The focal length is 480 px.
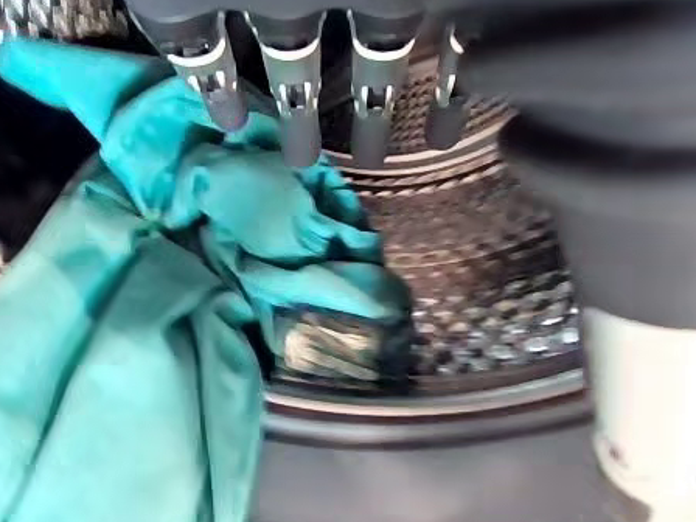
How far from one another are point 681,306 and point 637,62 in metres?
0.035

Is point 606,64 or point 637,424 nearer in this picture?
point 606,64

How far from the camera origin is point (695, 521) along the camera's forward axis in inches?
3.83

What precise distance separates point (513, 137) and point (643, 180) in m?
0.019

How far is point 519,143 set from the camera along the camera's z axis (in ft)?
0.222

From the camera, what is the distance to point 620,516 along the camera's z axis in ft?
0.344

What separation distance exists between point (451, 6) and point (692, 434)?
7.8 cm

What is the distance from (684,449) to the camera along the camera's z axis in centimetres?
8.4

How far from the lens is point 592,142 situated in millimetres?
59

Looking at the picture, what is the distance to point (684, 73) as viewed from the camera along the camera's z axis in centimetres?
4.6

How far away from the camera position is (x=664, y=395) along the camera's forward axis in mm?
77

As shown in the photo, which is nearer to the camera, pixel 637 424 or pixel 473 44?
pixel 473 44

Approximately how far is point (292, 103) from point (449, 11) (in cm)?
7.9

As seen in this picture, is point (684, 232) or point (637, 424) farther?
point (637, 424)

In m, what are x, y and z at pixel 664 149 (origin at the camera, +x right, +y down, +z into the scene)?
(0.035, -0.012, 0.054)

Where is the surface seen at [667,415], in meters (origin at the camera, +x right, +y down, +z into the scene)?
(0.052, 0.025, 0.079)

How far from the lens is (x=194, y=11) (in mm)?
79

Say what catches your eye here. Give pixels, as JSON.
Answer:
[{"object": "teal cloth", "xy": [149, 334]}]
